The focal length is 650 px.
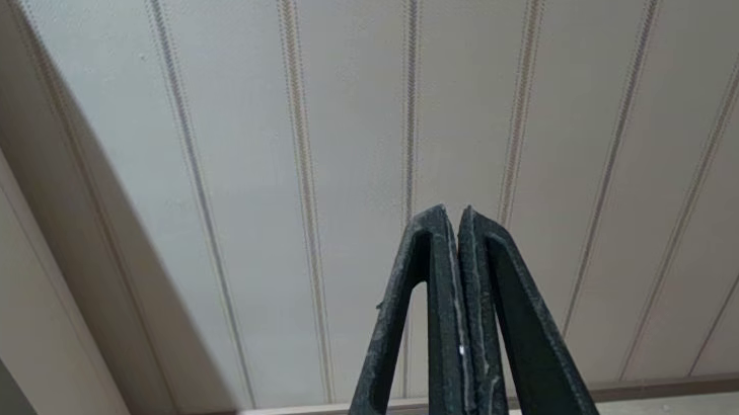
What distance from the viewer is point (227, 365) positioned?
1.121 meters

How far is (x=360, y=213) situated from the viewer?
90.8 centimetres

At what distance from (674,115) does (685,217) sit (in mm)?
188

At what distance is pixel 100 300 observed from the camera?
988 mm

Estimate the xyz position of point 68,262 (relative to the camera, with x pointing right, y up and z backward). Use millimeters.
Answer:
(-424, -79, -934)

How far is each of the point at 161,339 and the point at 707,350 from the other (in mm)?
957

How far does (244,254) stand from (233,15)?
36.1cm

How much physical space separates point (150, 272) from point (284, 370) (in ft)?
1.019

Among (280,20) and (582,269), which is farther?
(582,269)

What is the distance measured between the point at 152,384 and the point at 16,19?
66.1 cm

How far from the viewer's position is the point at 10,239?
0.763 metres

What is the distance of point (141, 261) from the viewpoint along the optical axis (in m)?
0.948

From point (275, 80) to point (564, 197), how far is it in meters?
0.420

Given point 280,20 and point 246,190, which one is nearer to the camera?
point 280,20

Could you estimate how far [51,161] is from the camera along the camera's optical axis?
828mm

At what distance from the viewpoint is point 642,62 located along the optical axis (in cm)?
75.8

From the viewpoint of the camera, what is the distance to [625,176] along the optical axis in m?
0.874

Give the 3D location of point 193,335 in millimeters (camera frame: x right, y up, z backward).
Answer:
(-285, -209, -1061)

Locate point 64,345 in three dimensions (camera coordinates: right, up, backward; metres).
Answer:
(-0.404, -0.185, -0.871)

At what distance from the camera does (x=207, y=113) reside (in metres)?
0.796
